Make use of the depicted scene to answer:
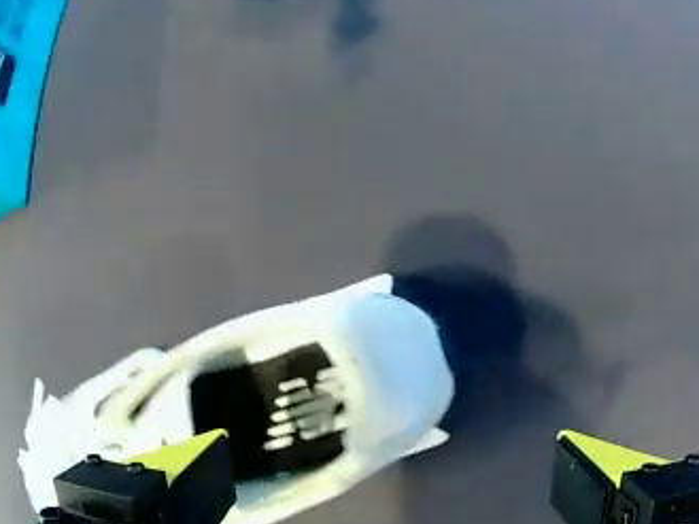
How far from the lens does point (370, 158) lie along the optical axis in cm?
25.2

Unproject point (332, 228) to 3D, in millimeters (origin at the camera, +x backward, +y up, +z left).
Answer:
(-250, 19, 10)

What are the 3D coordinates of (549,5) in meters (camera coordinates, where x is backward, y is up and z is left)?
(-0.245, 0.175, -0.129)

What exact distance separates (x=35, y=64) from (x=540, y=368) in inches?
18.82

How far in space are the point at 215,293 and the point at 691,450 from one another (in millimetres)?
298

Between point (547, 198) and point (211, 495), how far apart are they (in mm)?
216

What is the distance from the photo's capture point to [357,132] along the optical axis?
0.841 feet

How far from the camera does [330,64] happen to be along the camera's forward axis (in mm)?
268

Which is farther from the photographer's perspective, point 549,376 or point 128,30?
point 128,30

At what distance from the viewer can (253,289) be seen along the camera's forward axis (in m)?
0.25

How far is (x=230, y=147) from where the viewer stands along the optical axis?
0.894ft

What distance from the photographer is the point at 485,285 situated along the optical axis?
0.749 feet

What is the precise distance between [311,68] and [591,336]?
0.762 ft

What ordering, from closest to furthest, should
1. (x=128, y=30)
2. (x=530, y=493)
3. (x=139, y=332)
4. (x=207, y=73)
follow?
1. (x=530, y=493)
2. (x=139, y=332)
3. (x=207, y=73)
4. (x=128, y=30)

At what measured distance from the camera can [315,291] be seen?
247 mm

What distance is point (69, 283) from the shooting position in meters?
0.29

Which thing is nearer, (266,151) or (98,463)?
(98,463)

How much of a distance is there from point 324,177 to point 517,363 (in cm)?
14.9

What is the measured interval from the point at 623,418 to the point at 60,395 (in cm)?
37.4

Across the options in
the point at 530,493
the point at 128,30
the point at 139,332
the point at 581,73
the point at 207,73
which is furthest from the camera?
the point at 128,30

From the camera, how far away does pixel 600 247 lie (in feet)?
0.71

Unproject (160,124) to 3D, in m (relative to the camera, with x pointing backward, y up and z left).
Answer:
(-0.289, 0.097, 0.135)

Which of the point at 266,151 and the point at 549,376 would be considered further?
the point at 266,151
